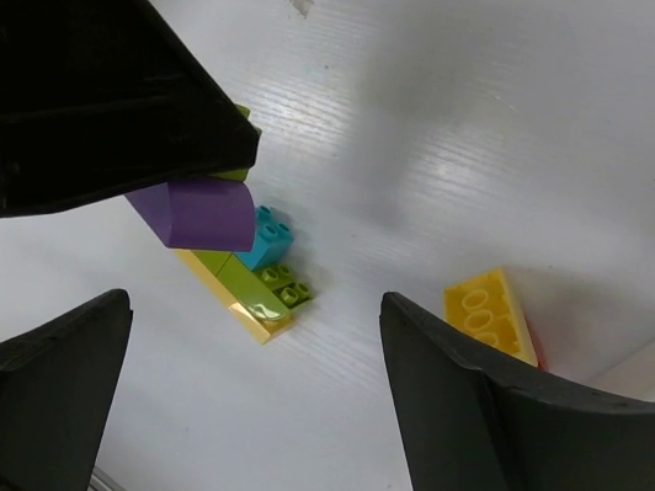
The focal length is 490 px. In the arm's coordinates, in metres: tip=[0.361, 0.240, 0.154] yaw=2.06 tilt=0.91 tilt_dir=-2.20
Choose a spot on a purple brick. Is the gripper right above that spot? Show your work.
Purple brick: pixel (200, 213)
Where the gripper would land: (383, 259)
Error right in the picture ≈ -0.014 m
Error up in the picture ≈ 0.027 m
Picture right, in the arm's axes = (cos(yaw), sin(yaw)) = (cos(2.06), sin(2.06)) = (-0.470, 0.883)
Picture up, in the arm's axes = (-sin(yaw), cos(yaw)) = (-0.883, -0.470)
Move = error right × picture right + error up × picture up = -0.014 × (-0.470, 0.883) + 0.027 × (-0.883, -0.470) = (-0.017, -0.025) m
New position = tip + move = (0.361, 0.240) + (-0.017, -0.025) = (0.344, 0.215) m
Distance to move = √((-0.017)² + (-0.025)²) = 0.030 m
Lined up (within 0.02 m)? 0.030 ≥ 0.02, so no
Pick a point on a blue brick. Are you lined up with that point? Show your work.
Blue brick: pixel (273, 240)
Where the gripper would land: (383, 259)
Error right in the picture ≈ -0.057 m
Error up in the picture ≈ 0.009 m
Picture right, in the arm's axes = (cos(yaw), sin(yaw)) = (cos(2.06), sin(2.06)) = (-0.470, 0.883)
Picture up, in the arm's axes = (-sin(yaw), cos(yaw)) = (-0.883, -0.470)
Move = error right × picture right + error up × picture up = -0.057 × (-0.470, 0.883) + 0.009 × (-0.883, -0.470) = (0.019, -0.055) m
New position = tip + move = (0.361, 0.240) + (0.019, -0.055) = (0.380, 0.185) m
Distance to move = √(0.019² + (-0.055)²) = 0.058 m
Lined up (within 0.02 m)? 0.058 ≥ 0.02, so no
